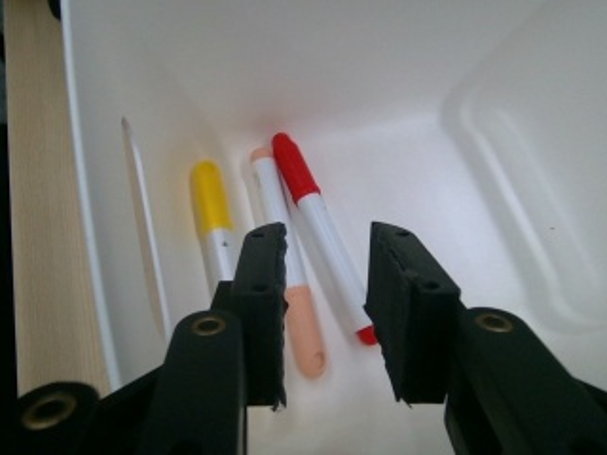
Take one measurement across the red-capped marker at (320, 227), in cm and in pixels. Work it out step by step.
Real size ≈ 13.7 cm
Opposite edges: (279, 133), (373, 344)
Size in pixels = √((373 - 279)² + (344 - 133)²) = 231 px
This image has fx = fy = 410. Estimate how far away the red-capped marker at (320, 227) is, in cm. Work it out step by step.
Distance from the camera = focal length × real size / size in pixels = 410 × 13.7 / 231 = 24.3 cm
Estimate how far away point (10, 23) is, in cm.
28.8
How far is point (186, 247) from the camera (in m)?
0.226
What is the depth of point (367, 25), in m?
0.204
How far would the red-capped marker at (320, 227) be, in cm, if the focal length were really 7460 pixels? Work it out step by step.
Distance from the camera = focal length × real size / size in pixels = 7460 × 13.7 / 231 = 442.4 cm
